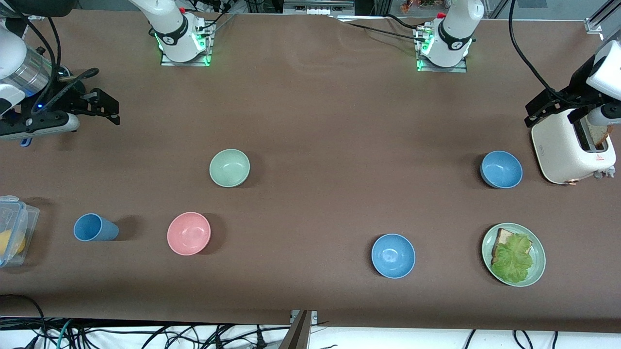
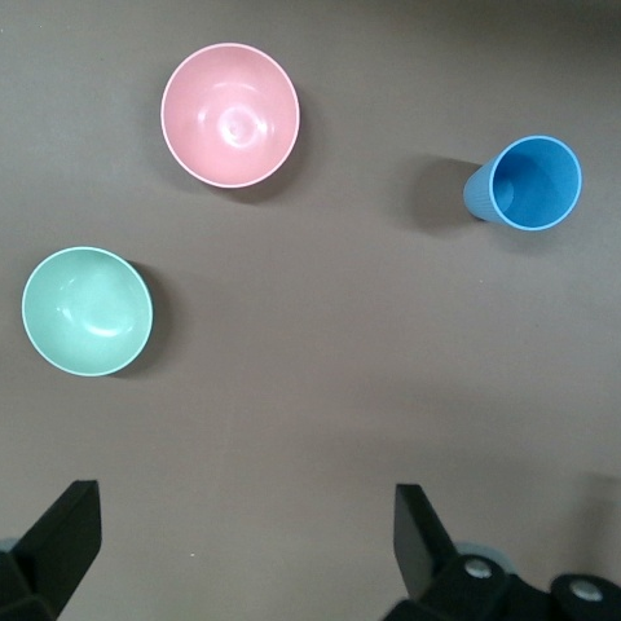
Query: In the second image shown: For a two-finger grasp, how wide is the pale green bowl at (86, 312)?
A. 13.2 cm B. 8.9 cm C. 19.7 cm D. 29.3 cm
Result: A. 13.2 cm
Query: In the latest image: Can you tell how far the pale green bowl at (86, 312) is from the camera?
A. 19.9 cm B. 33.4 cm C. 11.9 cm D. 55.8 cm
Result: D. 55.8 cm
